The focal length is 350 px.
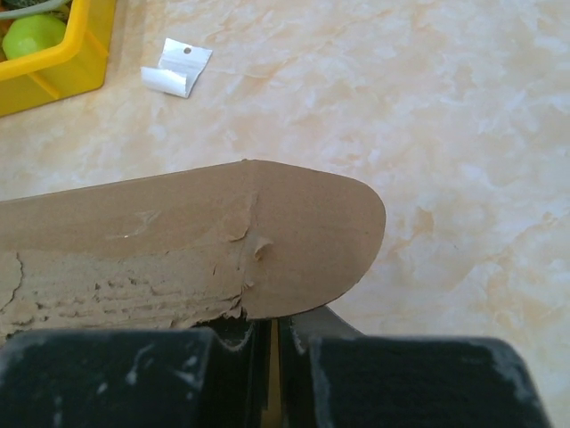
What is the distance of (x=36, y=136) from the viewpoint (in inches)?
15.14

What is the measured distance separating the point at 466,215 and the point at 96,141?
350 millimetres

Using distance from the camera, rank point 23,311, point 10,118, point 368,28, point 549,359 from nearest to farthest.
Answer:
point 23,311 → point 549,359 → point 368,28 → point 10,118

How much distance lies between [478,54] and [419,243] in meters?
0.18

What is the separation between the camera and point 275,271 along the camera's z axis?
0.09m

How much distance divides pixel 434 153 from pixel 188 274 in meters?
0.23

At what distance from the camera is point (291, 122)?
1.012 feet

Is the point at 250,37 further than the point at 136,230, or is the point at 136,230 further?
the point at 250,37

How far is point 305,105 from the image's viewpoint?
1.026 feet

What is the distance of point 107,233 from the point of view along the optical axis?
0.10 meters

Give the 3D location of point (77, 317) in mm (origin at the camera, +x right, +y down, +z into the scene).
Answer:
(-54, 26, 91)

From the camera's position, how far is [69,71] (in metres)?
0.36

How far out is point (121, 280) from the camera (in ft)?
0.31

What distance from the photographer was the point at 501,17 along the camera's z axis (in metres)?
0.30

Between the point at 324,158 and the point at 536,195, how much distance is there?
15.2 centimetres

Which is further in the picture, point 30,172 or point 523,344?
point 30,172

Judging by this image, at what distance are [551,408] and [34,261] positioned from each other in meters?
0.25

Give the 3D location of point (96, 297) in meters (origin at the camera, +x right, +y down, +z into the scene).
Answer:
(-0.050, 0.021, 0.092)

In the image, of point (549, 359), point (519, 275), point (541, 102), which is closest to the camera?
point (549, 359)

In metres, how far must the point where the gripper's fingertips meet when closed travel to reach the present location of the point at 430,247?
0.14

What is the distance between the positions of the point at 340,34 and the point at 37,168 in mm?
340

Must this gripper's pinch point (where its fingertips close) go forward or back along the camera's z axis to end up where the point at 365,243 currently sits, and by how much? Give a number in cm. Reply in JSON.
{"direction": "back", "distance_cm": 4.9}

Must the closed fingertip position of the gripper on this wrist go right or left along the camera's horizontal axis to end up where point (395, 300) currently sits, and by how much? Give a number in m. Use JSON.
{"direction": "right", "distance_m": 0.077}

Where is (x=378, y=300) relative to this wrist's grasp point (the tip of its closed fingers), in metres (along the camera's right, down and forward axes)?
(0.067, 0.035, 0.084)

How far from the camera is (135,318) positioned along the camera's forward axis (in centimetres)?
8.8

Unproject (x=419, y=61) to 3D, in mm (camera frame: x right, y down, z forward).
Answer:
(118, -136, 302)

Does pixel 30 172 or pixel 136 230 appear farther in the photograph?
pixel 30 172
